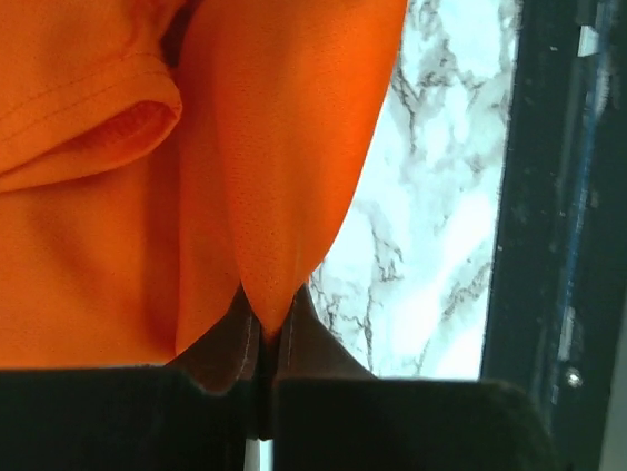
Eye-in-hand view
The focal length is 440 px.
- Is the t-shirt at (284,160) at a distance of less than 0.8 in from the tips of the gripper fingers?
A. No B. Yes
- A
